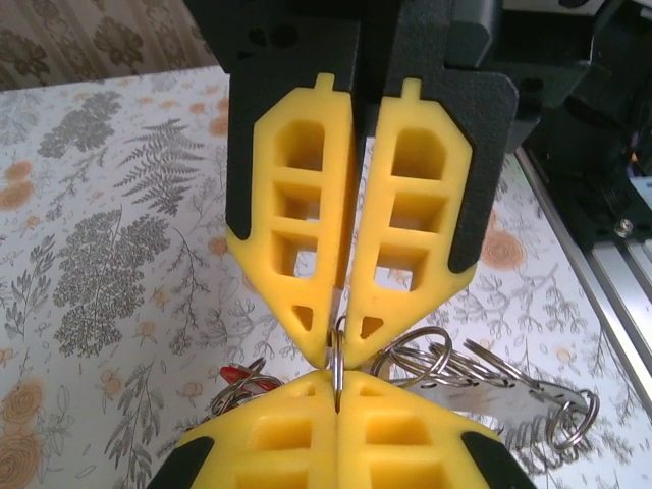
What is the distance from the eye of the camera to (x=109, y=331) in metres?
0.322

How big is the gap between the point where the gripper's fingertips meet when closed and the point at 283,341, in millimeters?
219

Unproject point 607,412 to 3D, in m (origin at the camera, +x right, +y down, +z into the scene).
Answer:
(0.184, 0.111, 0.260)

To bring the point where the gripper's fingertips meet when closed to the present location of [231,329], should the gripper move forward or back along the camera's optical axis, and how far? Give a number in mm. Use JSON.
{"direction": "forward", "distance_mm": 221}

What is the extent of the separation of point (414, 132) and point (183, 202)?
14.15 inches

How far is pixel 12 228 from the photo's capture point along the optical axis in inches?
15.62

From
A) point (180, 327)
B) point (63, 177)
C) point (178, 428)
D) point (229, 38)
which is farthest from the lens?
point (63, 177)

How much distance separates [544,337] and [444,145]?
0.879ft

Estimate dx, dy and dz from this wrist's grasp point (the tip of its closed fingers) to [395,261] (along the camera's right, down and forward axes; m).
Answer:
(0.014, -0.030, 0.001)

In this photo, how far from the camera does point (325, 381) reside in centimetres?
8.4

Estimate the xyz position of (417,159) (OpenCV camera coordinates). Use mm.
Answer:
(20, -19, 89)

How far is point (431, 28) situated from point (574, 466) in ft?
0.915

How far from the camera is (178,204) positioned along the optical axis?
0.399 metres

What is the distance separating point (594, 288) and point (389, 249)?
0.301 meters

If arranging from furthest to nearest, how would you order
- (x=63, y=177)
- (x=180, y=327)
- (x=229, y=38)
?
(x=63, y=177)
(x=180, y=327)
(x=229, y=38)

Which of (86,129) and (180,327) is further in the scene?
(86,129)

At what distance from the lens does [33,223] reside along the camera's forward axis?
399mm

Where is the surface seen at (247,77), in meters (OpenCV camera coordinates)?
(-0.018, -0.036, 0.084)

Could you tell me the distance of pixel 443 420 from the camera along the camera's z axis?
0.067 m

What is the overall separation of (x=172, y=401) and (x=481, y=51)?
0.295 metres

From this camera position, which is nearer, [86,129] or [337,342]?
[337,342]

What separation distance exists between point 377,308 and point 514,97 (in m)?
0.051

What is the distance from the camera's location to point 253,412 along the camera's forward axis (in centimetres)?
7.1

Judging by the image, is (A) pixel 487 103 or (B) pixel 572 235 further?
(B) pixel 572 235

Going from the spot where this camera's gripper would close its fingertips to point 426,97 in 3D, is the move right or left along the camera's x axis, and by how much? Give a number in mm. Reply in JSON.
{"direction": "right", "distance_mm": 17}

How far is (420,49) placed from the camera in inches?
3.03

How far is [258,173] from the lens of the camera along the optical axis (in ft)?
0.285
